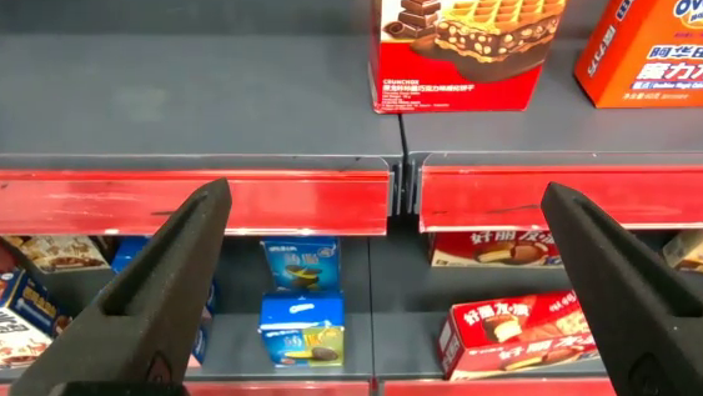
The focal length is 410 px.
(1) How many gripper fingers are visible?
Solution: Two gripper fingers are visible.
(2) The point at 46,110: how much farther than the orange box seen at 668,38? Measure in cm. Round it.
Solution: 4 cm.
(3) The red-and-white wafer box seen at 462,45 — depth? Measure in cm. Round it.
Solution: 23 cm.
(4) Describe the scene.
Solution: Packaged snacks sit on dark grey store shelves with shiny red front edges. Red and orange boxes are on the upper shelf, while blue, red and other packages are on the lower one. Dark gripper fingers reach in from the left and right sides.
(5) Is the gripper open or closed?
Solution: The gripper is open.
